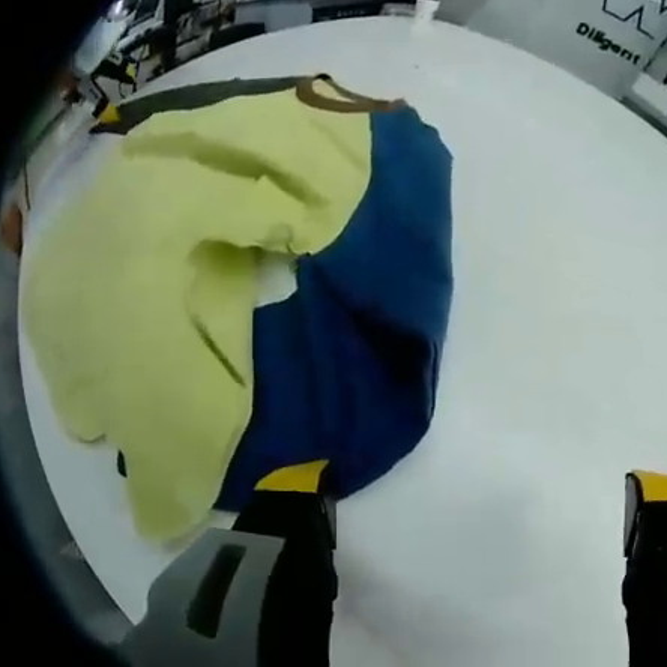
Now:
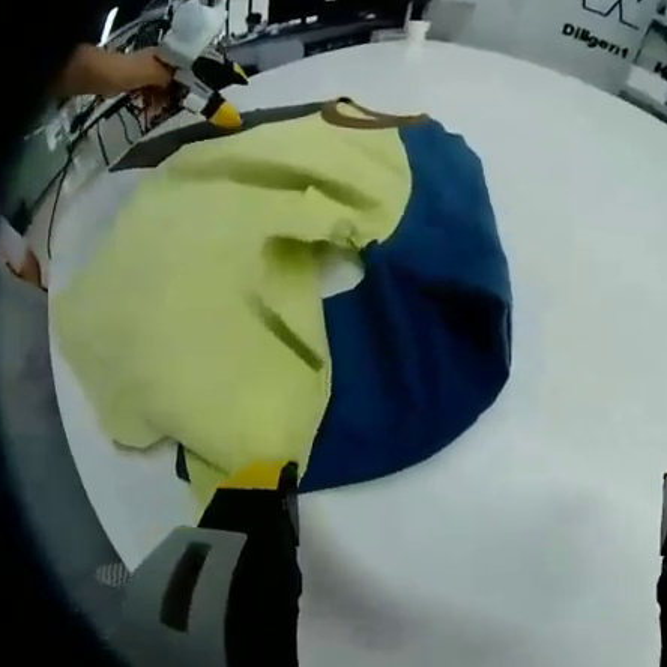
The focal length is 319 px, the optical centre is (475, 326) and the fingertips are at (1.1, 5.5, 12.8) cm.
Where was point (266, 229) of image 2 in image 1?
[207, 223]
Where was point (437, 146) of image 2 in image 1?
[408, 138]
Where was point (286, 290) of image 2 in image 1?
[220, 295]
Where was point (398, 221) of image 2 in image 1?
[343, 227]
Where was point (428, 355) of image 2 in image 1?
[350, 387]
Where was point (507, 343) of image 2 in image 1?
[430, 386]
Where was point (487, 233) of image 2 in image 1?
[437, 249]
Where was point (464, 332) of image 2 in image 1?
[385, 368]
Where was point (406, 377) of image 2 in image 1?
[324, 409]
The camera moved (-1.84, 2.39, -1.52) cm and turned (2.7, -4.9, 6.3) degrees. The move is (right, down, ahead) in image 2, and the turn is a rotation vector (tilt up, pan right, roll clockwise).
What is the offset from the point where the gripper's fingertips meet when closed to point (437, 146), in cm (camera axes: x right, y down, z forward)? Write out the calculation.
Match in image 1: (408, 138)
Lens distortion: significant, but it mostly cancels in the depth
With the camera's turn undone = (408, 138) rotated by (-2.7, 4.9, -6.3) degrees = (419, 167)
Shift in y = 167 - 146 = 21 px
Pixels from centre = 167 - 326 = -159 px
Depth = (focal length · move down - pixels from centre · move ahead) / shift = (319 · 2.39 - (-159) · (-1.52)) / 21 = (762.41 - 241.68) / 21 = 520.73 / 21 = 24.8 cm
Right of the camera ≈ -3.3 cm
Down from the camera ≈ -15.9 cm
From the fingertips = (right, down, depth) - fingertips = (-3.3, -15.9, 24.8) - (1.1, 5.5, 12.8) = (-4.4, -21.4, 12.0) cm
Would closing now pinch that exact spot? no
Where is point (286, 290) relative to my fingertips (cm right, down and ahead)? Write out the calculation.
Match in image 1: (220, 295)
Lens distortion: too large to triangulate
Estimated depth ≈ 15.4 cm
Right of the camera ≈ -10.5 cm
Down from the camera ≈ -2.0 cm
From the fingertips = (right, down, depth) - fingertips = (-10.5, -2.0, 15.4) - (1.1, 5.5, 12.8) = (-11.6, -7.5, 2.6) cm
Would closing now pinch that exact spot? no
